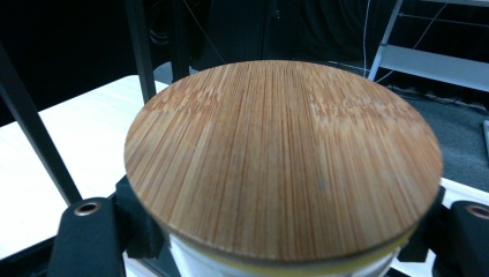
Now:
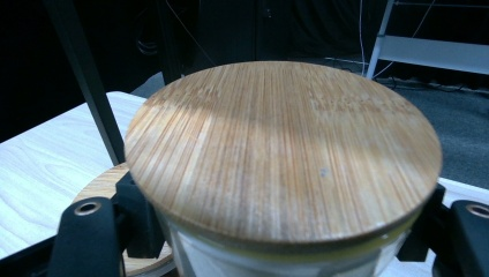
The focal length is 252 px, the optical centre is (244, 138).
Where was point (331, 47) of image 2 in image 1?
[335, 52]
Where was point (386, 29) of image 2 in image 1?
[389, 38]
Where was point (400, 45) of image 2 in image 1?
[401, 55]
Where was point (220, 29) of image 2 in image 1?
[230, 25]
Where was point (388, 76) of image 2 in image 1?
[387, 84]
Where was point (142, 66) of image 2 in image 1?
[152, 55]
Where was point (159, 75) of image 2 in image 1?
[168, 65]
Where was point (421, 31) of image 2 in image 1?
[422, 44]
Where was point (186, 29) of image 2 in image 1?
[197, 23]
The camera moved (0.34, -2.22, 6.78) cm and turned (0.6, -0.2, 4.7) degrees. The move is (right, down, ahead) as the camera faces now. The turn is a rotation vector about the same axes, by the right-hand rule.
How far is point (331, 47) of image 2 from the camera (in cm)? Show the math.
In image 1: (335, 52)
Lens distortion: small
Corrected for the turn = (335, 52) rotated by (-0.6, 0.2, -4.7) degrees = (328, 48)
Shift in x = 328 - 331 = -3 px, too small to triangulate
Depth ~ 192.1 cm
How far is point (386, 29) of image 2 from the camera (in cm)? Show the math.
In image 1: (389, 38)
Lens distortion: small
Corrected for the turn = (389, 38) rotated by (-0.6, 0.2, -4.7) degrees = (381, 29)
Shift in x = 381 - 386 = -5 px, too small to triangulate
Depth ~ 153.7 cm
